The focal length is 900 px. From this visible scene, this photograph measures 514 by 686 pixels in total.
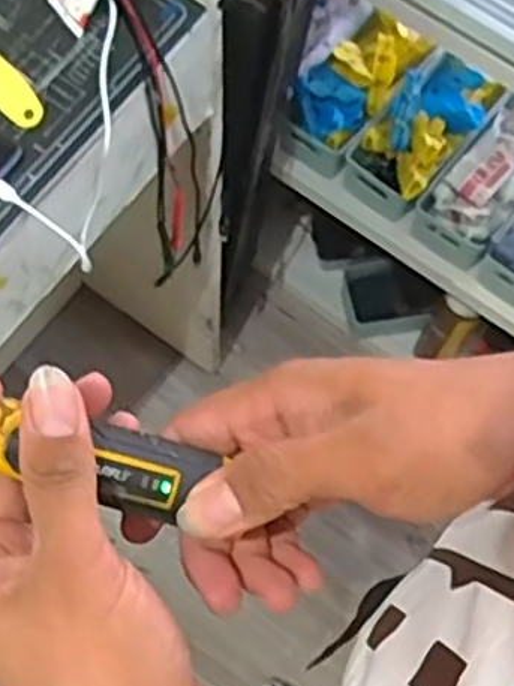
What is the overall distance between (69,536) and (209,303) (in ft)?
3.16

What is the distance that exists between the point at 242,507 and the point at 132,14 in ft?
1.58

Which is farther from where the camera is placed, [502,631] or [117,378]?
[117,378]

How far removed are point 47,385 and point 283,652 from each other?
110.9 cm

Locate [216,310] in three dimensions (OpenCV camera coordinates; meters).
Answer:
(-0.056, -0.041, 1.238)

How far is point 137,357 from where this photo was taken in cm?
146.3

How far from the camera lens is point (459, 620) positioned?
31.8 centimetres

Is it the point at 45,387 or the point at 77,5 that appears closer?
the point at 45,387

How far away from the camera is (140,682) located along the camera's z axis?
0.26m

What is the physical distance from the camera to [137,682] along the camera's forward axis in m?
0.26

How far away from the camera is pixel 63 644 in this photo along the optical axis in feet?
0.85

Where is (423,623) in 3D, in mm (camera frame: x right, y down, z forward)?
(64, 108, 341)

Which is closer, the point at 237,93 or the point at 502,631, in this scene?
the point at 502,631

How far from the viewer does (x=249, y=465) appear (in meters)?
0.29

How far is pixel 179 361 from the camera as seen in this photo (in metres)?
1.45

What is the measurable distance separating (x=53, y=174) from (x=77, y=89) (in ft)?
0.24

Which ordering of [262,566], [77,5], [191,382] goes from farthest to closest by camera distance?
[191,382] → [77,5] → [262,566]

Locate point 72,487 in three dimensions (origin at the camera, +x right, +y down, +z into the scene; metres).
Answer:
(-0.058, 0.045, 0.276)

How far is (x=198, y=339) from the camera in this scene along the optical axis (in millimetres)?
1356

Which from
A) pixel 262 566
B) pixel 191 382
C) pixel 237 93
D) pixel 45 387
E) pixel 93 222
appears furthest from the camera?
pixel 191 382

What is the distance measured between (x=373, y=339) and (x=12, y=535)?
3.899ft

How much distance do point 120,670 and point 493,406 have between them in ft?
0.49

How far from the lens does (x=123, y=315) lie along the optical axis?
1446mm
